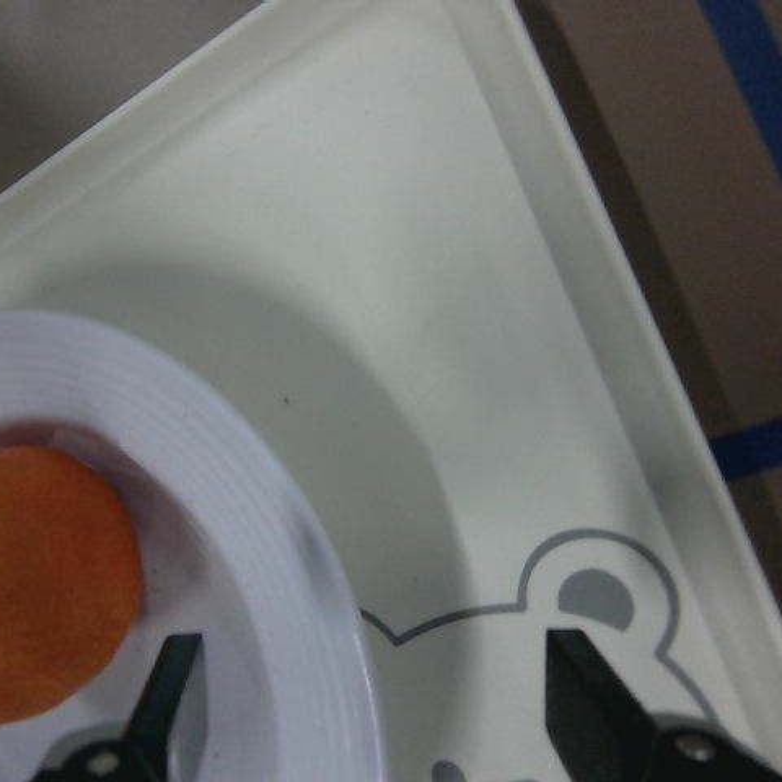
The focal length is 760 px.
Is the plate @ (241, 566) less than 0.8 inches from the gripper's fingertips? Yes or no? No
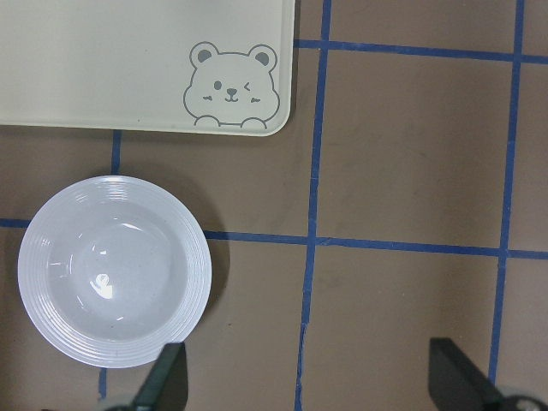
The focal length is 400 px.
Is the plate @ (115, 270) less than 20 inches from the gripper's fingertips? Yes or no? Yes
